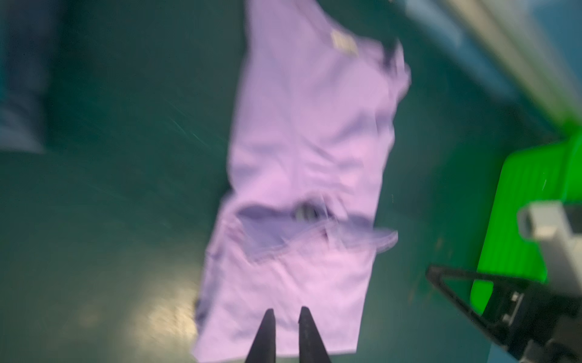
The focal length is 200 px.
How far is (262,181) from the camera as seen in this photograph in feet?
0.723

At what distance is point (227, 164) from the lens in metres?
0.222

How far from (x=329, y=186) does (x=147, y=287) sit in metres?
0.221

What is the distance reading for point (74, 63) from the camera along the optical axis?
0.169 metres

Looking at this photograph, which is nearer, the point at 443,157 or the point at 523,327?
the point at 523,327

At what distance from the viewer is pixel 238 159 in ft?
0.697

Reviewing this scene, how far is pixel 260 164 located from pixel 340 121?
4.57 inches

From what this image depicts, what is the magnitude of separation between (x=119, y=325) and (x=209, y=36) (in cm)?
28.1

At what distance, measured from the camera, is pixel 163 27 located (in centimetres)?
18.9

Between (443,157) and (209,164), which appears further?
(443,157)

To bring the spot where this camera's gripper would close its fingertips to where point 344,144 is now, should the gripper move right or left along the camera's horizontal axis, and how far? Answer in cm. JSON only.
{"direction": "right", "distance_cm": 7.1}

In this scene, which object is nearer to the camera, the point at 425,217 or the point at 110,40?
the point at 110,40

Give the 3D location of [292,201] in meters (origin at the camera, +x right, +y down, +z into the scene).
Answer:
(0.004, 0.018, 0.247)

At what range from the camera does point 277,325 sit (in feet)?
0.807

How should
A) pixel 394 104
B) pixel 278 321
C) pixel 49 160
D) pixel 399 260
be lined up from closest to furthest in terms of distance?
pixel 49 160 → pixel 278 321 → pixel 394 104 → pixel 399 260

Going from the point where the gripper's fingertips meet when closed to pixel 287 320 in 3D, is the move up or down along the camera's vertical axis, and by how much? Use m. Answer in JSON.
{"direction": "down", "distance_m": 0.106}

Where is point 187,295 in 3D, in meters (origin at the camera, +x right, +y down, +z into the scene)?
(-0.109, 0.110, 0.218)

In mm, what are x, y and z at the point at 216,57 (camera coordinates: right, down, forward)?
(-74, -122, 207)

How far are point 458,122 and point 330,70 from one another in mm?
272

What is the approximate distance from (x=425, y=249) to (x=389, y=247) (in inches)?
3.41

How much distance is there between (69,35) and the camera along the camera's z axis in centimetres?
16.6

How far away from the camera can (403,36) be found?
295mm

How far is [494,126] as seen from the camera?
399mm

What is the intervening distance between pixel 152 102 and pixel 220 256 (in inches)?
6.16

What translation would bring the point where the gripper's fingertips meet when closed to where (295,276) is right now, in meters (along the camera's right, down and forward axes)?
(0.008, 0.056, 0.164)

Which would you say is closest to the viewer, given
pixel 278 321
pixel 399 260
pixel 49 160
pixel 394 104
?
pixel 49 160

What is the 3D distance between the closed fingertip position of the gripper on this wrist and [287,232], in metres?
0.125
